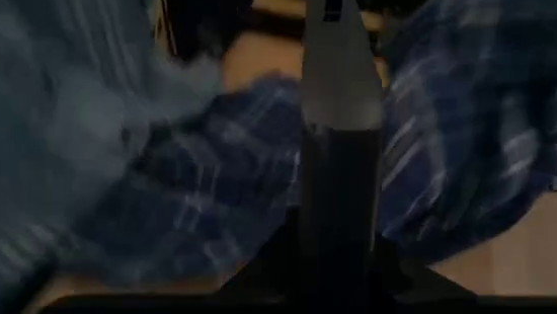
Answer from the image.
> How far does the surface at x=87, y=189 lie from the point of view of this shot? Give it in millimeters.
381 mm
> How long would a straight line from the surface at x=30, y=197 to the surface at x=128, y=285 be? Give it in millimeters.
132 mm
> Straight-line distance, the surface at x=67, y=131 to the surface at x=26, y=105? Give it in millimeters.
50 mm
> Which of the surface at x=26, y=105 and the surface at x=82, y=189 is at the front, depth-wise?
the surface at x=26, y=105
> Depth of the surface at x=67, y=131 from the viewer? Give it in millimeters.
358 mm
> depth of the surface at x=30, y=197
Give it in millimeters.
332 mm
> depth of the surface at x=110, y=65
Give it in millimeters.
396 mm
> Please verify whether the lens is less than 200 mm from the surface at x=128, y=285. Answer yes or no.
no
